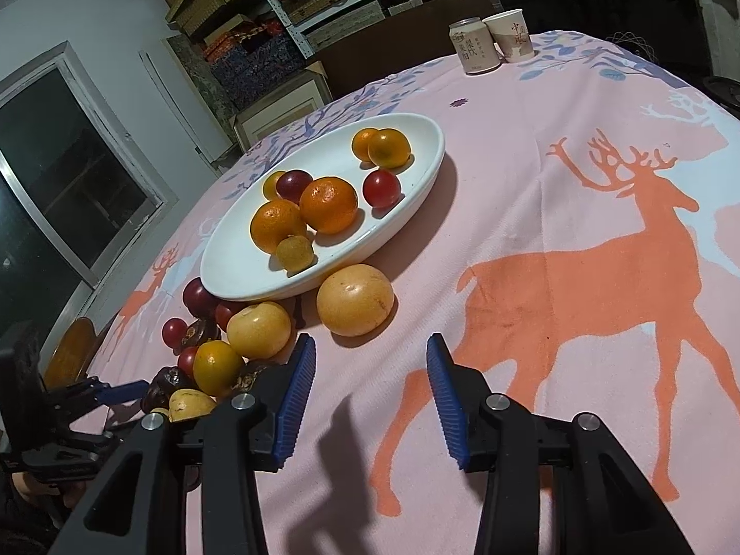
If a robot correctly reported which side of the pale orange fruit @ (x=354, y=299) the paper cup is on, what did it report, right or left?
Answer: right
Would shifting the paper cup a little to the right in the picture bring it closer to the pale orange fruit @ (x=354, y=299) there?
Answer: no
In image coordinates where y increases downward, which object has the bigger y value: the pale orange fruit @ (x=354, y=299) or the paper cup?
Answer: the pale orange fruit
